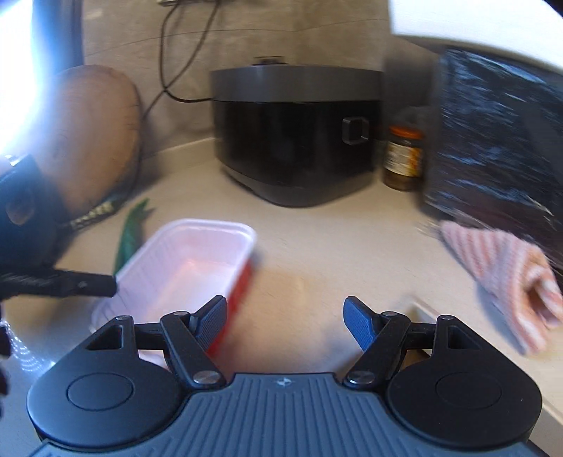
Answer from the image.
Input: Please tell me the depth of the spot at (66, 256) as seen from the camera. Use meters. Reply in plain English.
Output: The depth of the spot at (66, 256) is 0.329 meters.
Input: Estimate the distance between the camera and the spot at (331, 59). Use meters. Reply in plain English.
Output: The distance between the lens and the spot at (331, 59) is 0.522 meters.
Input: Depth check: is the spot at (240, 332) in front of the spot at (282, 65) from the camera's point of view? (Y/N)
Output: Y
